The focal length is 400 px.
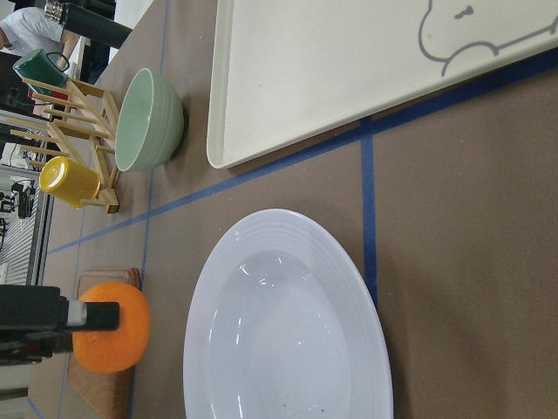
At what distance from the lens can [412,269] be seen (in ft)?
0.763

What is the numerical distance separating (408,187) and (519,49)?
0.293 feet

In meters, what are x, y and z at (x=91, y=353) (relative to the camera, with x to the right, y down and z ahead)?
(-0.150, 0.116, 0.319)

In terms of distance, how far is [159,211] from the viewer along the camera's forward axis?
549 mm

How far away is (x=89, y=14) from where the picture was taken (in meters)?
1.099

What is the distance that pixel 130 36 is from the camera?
80.0cm

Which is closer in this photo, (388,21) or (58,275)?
(388,21)

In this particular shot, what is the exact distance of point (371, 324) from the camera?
0.210 m

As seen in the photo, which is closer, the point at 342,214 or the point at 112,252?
the point at 342,214

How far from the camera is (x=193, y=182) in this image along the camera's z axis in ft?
1.576

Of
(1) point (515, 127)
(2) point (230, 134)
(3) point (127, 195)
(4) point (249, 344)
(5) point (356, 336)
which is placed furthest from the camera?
(3) point (127, 195)

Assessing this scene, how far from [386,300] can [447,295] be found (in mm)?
40

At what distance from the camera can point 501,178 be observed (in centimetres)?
20.0

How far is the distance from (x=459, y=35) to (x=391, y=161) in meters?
0.080

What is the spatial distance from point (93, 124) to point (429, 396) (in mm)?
701

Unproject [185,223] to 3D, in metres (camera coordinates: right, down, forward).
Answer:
(-0.113, 0.018, 0.482)

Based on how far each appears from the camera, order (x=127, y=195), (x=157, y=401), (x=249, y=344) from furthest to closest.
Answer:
(x=127, y=195)
(x=157, y=401)
(x=249, y=344)

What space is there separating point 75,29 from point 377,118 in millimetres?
1118

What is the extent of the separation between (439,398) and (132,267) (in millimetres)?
493

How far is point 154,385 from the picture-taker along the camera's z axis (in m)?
0.482

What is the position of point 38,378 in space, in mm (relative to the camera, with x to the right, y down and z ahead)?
(-606, 429, 1009)

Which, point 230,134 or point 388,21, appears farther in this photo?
point 230,134

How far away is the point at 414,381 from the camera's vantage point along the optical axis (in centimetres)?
22.2
